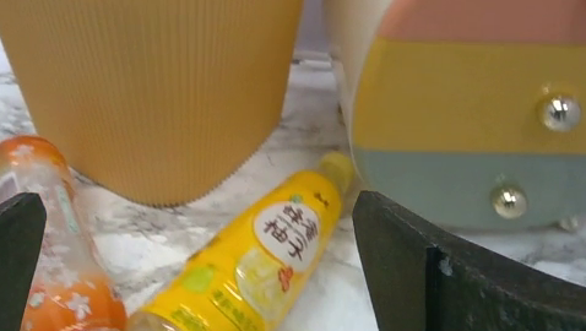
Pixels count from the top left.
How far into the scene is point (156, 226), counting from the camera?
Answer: It's roughly 0.408 m from the lens.
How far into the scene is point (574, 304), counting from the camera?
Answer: It's roughly 0.076 m from the lens.
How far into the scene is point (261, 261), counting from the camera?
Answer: It's roughly 0.319 m from the lens.
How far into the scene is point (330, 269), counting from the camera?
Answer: It's roughly 0.398 m from the lens.
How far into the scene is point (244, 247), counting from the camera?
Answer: It's roughly 0.323 m from the lens.
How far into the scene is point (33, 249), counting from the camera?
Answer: It's roughly 0.135 m from the lens.
